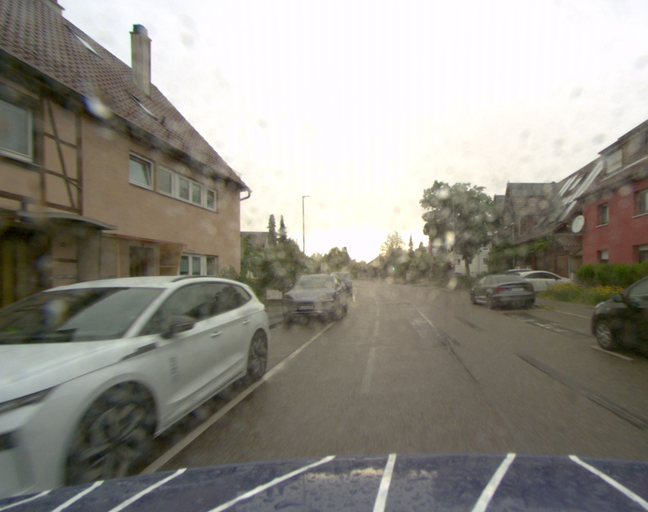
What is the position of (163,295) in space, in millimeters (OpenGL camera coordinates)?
(-1665, -445, -4222)

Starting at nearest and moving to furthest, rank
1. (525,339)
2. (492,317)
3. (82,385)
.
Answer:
(82,385)
(525,339)
(492,317)

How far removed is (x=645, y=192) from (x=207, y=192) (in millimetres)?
18199

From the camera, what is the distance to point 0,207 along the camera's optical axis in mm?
8387

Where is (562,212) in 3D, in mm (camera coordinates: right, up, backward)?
(17163, 3143, -22537)

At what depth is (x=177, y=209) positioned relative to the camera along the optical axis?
44.5ft

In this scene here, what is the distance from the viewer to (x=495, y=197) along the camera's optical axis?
36.6m

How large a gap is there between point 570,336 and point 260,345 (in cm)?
725

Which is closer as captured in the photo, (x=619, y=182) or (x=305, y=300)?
(x=305, y=300)

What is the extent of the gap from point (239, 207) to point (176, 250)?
598 centimetres

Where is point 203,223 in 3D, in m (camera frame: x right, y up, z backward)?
(-4.41, 1.18, -14.94)

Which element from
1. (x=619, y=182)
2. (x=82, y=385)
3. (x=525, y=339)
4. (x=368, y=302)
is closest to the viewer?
(x=82, y=385)

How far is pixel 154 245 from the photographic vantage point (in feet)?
36.1

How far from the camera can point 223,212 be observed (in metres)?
16.4

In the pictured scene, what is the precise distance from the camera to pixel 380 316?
45.9 feet

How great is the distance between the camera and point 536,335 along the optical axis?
7946 mm

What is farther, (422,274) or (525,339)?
(422,274)

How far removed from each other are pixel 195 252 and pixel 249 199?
4453 millimetres

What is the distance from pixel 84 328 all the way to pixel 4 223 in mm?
4252

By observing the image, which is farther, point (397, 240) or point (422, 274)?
point (397, 240)

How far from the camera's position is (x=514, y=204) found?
2972 cm

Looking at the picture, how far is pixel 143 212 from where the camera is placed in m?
12.0

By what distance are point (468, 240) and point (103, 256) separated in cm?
3085
